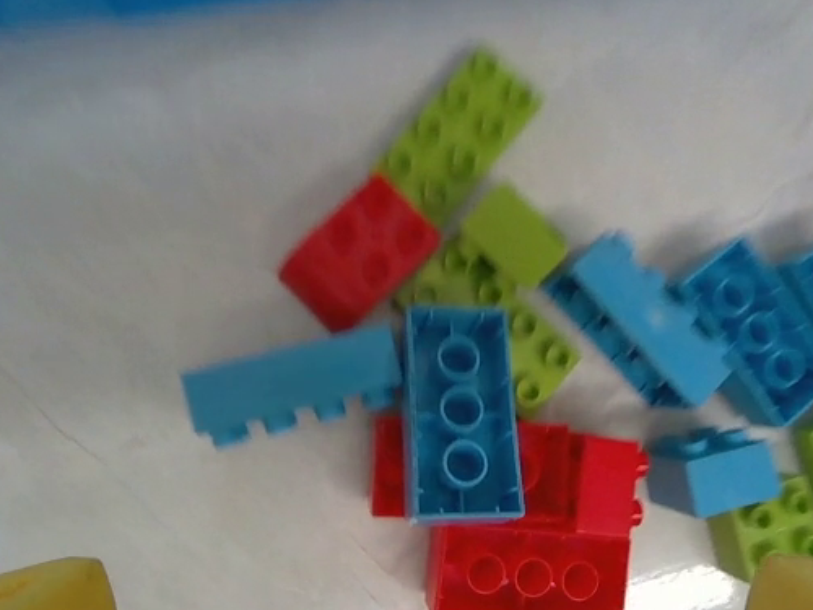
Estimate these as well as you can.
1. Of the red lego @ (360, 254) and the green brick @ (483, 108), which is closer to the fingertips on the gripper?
The red lego
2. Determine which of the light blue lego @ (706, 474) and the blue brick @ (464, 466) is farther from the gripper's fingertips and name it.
The light blue lego
